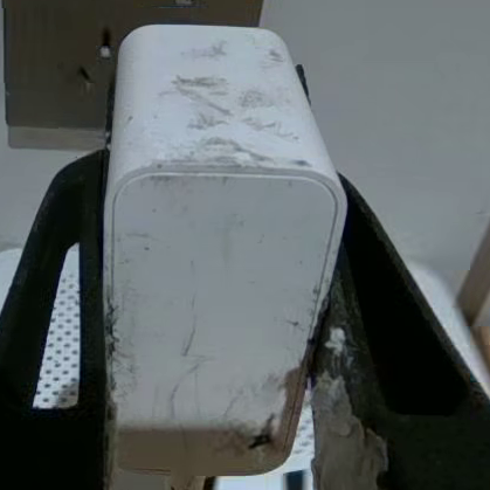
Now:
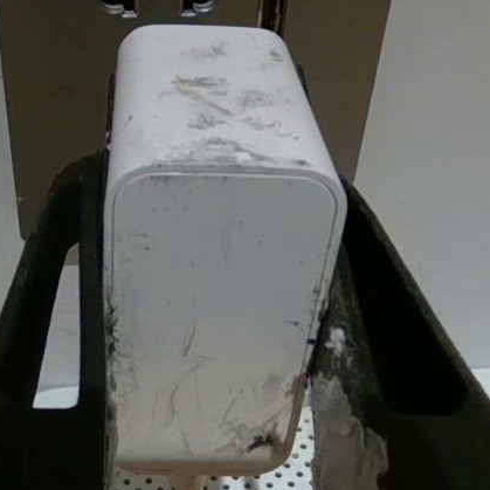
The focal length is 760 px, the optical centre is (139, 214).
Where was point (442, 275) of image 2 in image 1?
hidden
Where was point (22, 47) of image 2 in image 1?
out of view
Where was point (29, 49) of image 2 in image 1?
out of view
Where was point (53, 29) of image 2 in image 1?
out of view
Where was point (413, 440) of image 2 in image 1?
on the gripper
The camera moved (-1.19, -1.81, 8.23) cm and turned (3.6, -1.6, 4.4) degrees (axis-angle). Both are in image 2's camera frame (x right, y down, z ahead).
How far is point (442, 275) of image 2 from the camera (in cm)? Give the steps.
Same point in image 1: hidden, so can't triangulate
Depth by eye ≈ 22.4 cm
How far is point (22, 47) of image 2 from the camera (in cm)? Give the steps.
Same point in image 1: out of view, so can't triangulate
Depth by eye ≈ 16.4 cm
